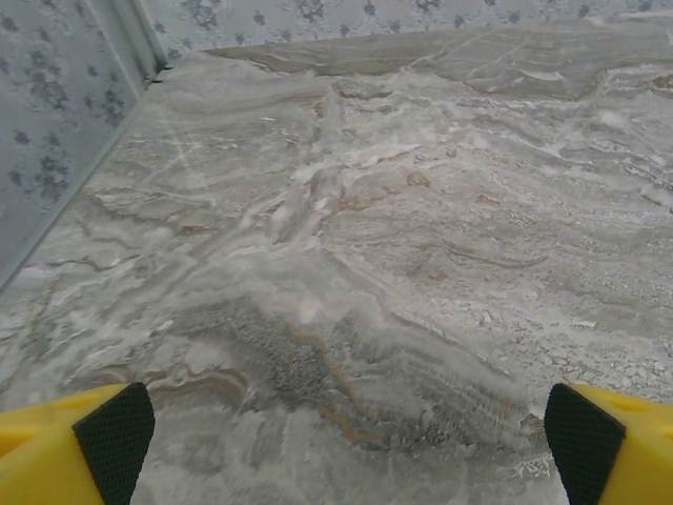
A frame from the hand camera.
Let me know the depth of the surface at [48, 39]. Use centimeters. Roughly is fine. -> 35 centimeters.
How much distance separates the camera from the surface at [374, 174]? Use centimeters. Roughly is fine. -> 26 centimeters.
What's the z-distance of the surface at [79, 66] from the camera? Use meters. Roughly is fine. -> 0.38 meters.
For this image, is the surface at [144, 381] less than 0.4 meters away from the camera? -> Yep.
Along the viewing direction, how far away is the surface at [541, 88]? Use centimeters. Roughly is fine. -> 31 centimeters.
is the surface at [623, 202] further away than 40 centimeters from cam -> Nope.
